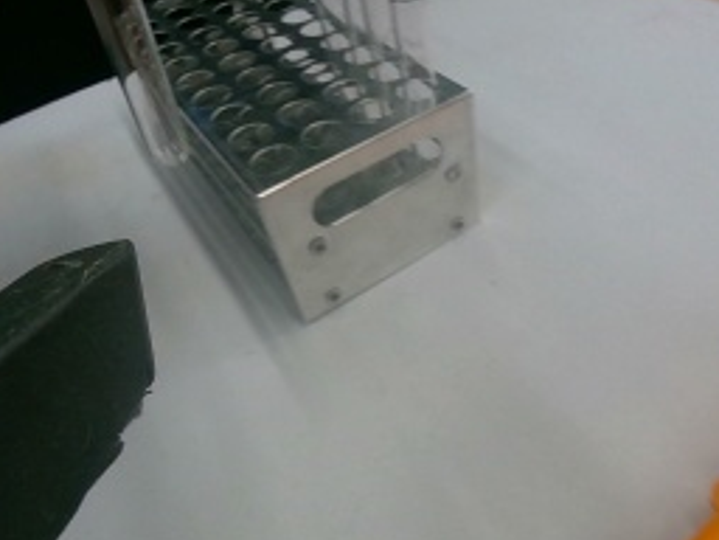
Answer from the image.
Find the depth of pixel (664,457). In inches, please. 8.0 inches.
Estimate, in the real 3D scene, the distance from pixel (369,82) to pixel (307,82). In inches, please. 1.2 inches.
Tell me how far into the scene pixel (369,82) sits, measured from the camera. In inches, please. 10.6 inches.
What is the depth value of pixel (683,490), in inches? 7.6 inches.
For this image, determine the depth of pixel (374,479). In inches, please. 8.8 inches.
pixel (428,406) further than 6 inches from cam Yep.
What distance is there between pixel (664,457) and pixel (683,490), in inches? 0.5 inches.
